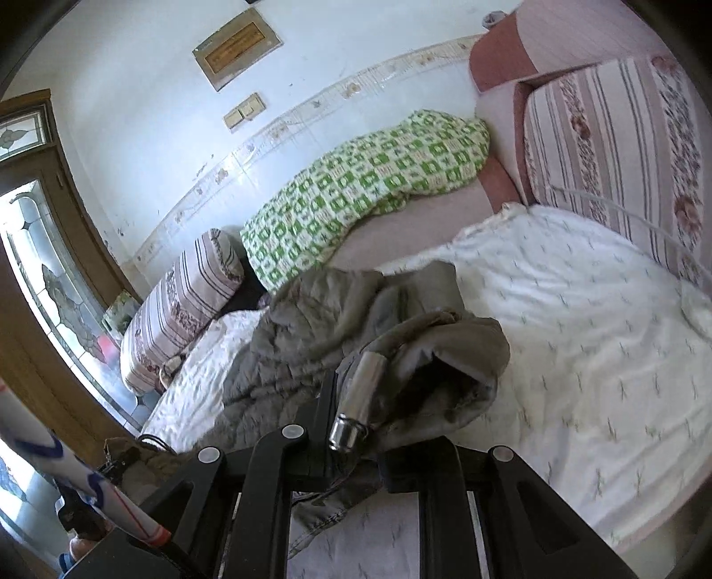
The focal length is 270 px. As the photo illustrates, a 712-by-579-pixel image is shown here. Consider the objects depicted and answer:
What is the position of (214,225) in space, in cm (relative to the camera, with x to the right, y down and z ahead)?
(-59.2, -35.5, 104.2)

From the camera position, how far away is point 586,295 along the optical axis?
0.295 m

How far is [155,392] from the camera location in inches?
43.35

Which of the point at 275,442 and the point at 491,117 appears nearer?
the point at 275,442

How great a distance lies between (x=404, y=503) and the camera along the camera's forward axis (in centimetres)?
20.5

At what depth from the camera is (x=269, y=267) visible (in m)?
0.761

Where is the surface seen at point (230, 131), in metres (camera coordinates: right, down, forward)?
(-0.475, -0.688, 0.834)

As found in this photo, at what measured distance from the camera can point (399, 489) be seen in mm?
63

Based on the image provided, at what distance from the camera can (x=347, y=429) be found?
63 mm

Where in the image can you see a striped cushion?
(623, 147)

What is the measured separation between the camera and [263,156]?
886mm

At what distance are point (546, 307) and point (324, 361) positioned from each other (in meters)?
0.357

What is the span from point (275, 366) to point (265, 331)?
0.101m

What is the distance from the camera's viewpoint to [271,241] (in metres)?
0.747

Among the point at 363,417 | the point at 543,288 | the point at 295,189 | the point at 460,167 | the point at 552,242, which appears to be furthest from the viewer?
the point at 295,189

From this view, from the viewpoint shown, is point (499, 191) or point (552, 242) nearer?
point (552, 242)

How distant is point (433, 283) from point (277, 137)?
82.2 centimetres

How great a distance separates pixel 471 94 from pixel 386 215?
24.59 inches
